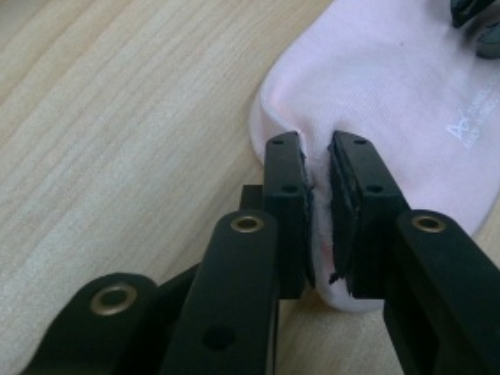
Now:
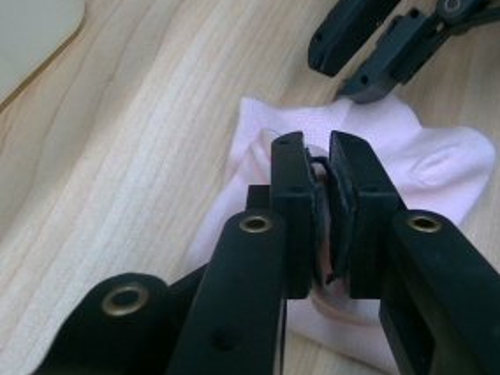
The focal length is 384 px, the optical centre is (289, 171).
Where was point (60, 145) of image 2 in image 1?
out of view
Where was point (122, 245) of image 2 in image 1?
out of view
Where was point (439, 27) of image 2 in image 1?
moved
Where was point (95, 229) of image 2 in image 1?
out of view
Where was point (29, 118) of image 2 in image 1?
out of view
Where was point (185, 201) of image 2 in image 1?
out of view
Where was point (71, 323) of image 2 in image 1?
on the gripper
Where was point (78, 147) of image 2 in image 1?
out of view
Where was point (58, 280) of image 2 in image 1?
[142, 12]
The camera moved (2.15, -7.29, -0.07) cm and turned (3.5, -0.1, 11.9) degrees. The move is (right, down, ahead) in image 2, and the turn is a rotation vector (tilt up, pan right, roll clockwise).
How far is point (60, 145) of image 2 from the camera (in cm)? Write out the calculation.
Match in image 1: out of view, so can't triangulate
Depth by eye: about 15.5 cm
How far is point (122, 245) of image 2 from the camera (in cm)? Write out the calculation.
Match in image 1: out of view, so can't triangulate
Depth by eye: about 14.0 cm
